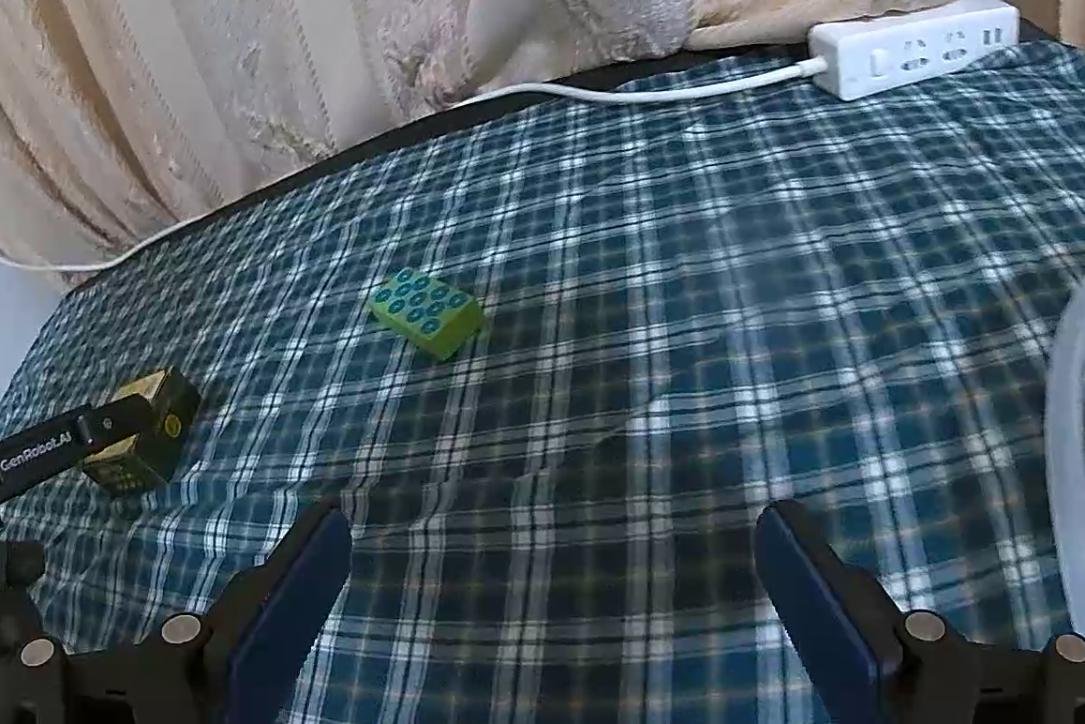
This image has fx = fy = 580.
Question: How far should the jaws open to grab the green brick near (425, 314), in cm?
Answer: 3.2 centimetres

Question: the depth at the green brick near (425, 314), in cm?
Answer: 23.6 centimetres

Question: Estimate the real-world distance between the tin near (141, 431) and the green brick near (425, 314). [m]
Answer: 0.160 metres

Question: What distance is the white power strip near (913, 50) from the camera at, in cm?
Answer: 25.9 centimetres

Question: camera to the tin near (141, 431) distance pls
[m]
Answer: 0.229 metres

